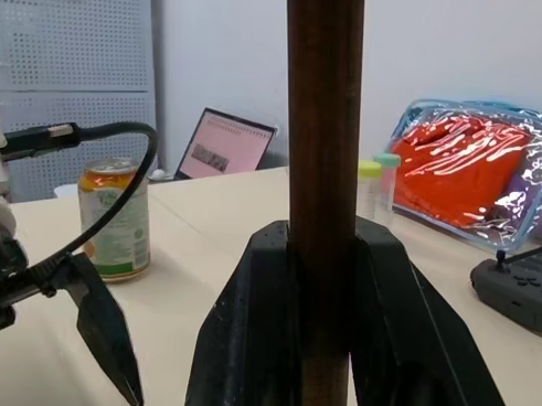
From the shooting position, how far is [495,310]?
419 mm

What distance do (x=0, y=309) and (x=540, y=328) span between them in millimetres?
410

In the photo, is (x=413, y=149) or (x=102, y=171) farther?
(x=413, y=149)

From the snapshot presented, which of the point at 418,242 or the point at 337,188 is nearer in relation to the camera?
the point at 337,188

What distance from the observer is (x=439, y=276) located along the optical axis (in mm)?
481

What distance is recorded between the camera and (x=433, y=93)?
0.722 m

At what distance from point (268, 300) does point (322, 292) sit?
1.8cm

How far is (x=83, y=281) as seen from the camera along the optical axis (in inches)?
7.65

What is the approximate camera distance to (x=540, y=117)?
58.8 cm

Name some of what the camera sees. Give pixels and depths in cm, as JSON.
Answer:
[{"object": "long thin dark-brown wooden pole", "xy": [326, 149], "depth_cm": 7.5}]

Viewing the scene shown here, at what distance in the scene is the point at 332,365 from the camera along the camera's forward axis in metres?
0.086

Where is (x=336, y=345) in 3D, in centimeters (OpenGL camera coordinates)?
(1.3, -2.7, -8.5)

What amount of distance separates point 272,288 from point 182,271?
0.405 meters

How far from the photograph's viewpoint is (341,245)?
0.080 meters

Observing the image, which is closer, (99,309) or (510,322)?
(99,309)

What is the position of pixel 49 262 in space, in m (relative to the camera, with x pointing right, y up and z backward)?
(-0.110, -0.029, -0.216)

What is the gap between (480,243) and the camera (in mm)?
551

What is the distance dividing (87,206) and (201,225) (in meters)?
0.199
